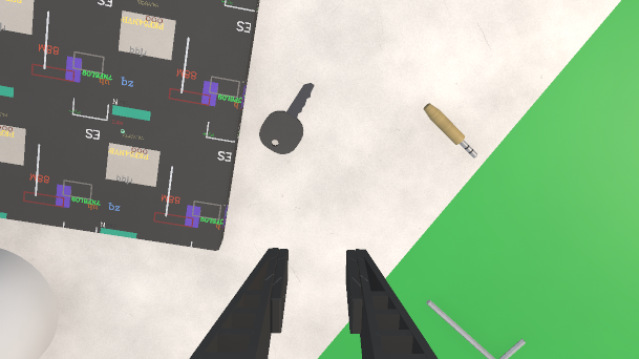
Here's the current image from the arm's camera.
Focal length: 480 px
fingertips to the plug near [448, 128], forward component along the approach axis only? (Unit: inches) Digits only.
5.8
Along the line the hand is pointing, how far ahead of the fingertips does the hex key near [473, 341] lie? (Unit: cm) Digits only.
14.8
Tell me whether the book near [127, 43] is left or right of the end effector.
left
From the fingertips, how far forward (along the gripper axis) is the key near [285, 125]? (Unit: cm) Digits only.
15.0
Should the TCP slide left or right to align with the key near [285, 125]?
left
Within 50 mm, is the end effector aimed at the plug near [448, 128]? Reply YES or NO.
NO
